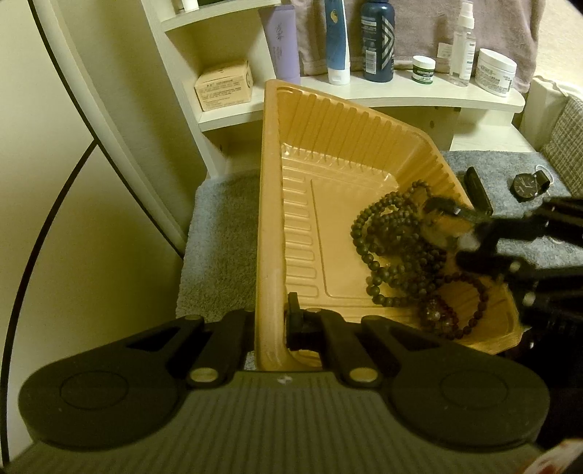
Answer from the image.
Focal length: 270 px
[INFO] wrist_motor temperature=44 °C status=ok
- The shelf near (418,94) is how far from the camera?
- 26.8 centimetres
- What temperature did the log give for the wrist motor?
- The log gave the wrist motor temperature as 44 °C.
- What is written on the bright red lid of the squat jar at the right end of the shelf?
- The squat jar at the right end of the shelf has a white lid, not a red one.
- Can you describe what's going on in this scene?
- A black robotic gripper is close to the camera, in front of a tan plastic bin with strings of dark beads inside. The bin rests on a grey fabric surface, and a second dark mechanical hand reaches in from the right. Behind it, a white shelf holds bottles, tubes and jars.
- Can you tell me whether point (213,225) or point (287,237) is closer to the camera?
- point (287,237)
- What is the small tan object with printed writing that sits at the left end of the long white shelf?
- A small cardboard box
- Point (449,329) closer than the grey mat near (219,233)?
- yep
